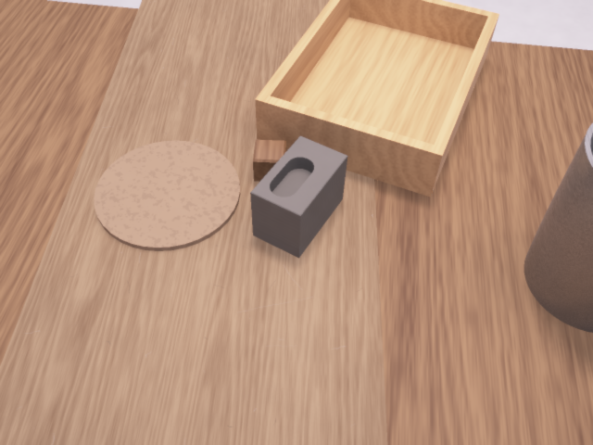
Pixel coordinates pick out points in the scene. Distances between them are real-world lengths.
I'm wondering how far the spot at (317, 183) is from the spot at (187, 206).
9.6 centimetres.

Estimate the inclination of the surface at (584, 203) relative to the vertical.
0°.

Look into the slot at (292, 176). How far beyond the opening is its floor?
1.1 centimetres.

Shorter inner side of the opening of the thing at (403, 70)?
12.1 centimetres.

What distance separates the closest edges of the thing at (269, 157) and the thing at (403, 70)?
1.0 centimetres.

